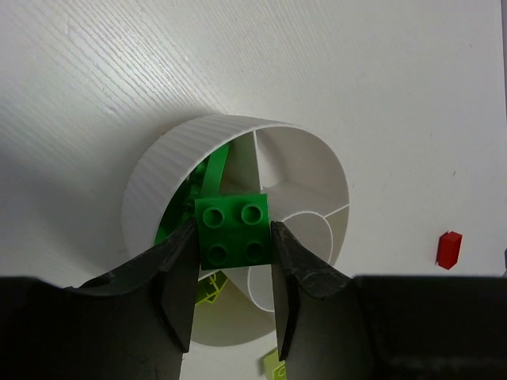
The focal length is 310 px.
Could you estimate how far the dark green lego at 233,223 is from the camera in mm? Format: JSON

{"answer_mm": 130}

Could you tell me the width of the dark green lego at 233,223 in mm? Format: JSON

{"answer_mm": 30}

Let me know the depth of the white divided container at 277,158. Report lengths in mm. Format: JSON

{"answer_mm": 251}

